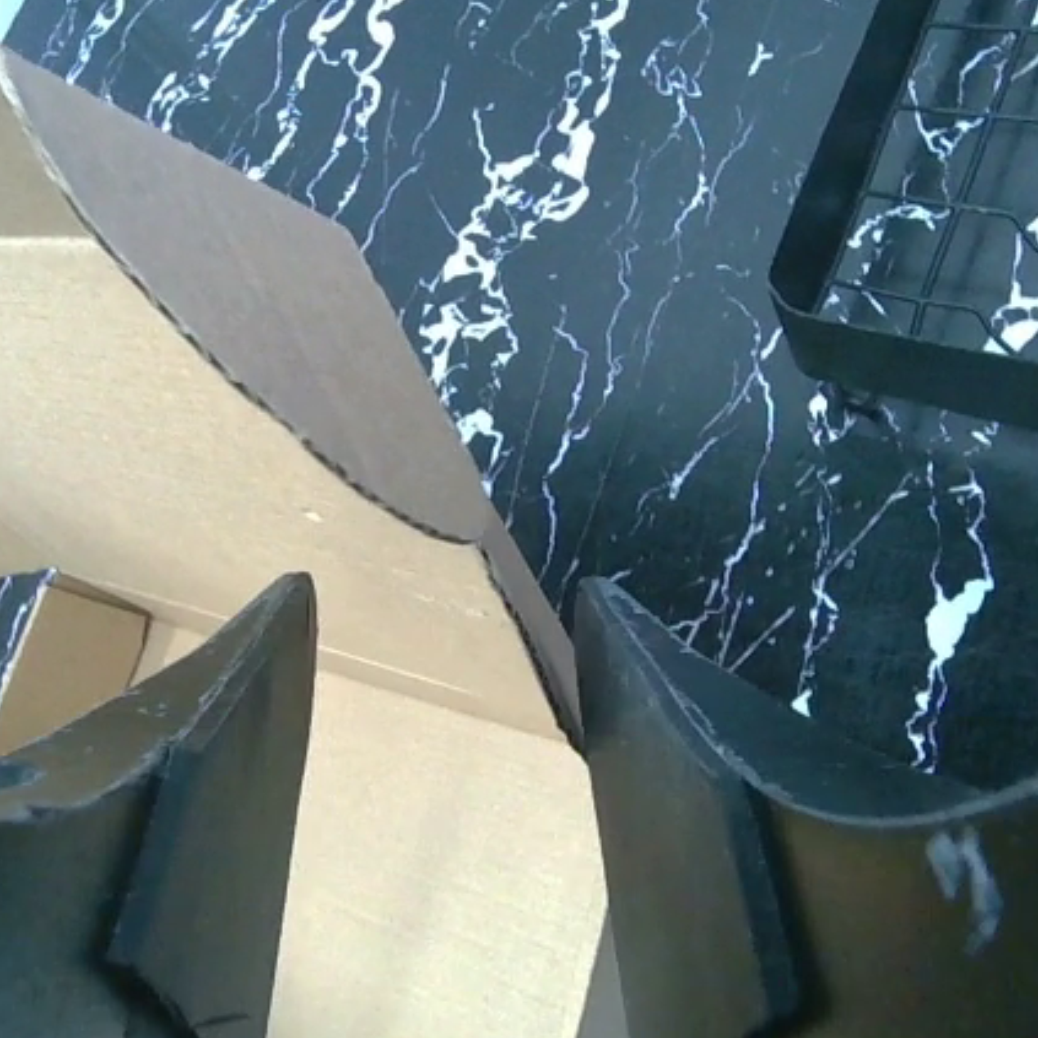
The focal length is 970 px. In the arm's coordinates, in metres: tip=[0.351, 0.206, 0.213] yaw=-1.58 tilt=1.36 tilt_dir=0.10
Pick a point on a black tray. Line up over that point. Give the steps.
Black tray: pixel (1029, 1)
Where the gripper would land: (734, 774)
Gap right in the picture ~ 0.150 m
Gap up in the picture ~ 0.264 m
Picture right, in the arm's axes = (cos(yaw), sin(yaw)) = (cos(-1.58), sin(-1.58)) = (-0.009, -1.000)
Picture up, in the arm's axes = (-sin(yaw), cos(yaw)) = (1.000, -0.009)
Move = gap right * picture right + gap up * picture up = 0.150 * (-0.009, -1.000) + 0.264 * (1.000, -0.009) = (0.263, -0.152) m
Target = tip + move = (0.351, 0.206) + (0.263, -0.152) = (0.614, 0.054) m
Distance to move = sqrt(0.263**2 + (-0.152)**2) = 0.304 m
Lined up before the move (within 0.02 m)? 0.304 >= 0.02, so no
